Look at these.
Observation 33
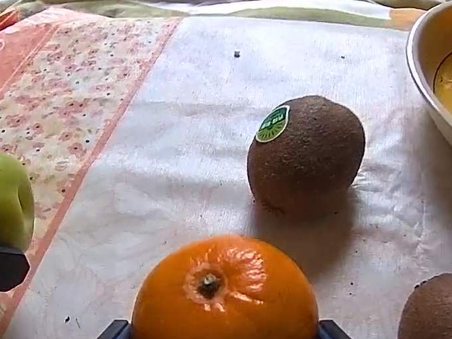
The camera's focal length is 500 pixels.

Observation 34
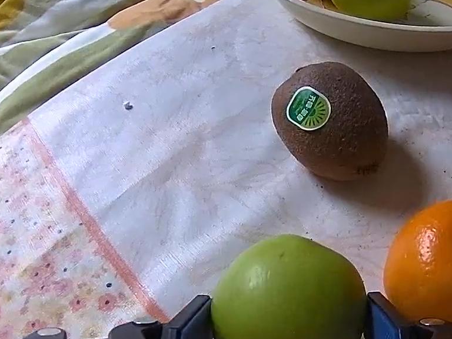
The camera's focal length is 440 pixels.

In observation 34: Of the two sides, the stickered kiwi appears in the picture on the right.
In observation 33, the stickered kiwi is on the right.
